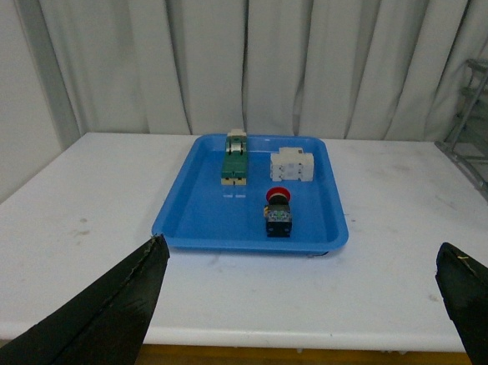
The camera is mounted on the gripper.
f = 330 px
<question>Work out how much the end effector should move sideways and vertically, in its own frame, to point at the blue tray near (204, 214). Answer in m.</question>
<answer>left: 0.105 metres, down: 0.250 metres</answer>
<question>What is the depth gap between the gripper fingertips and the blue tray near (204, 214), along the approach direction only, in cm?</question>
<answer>33.8 centimetres</answer>
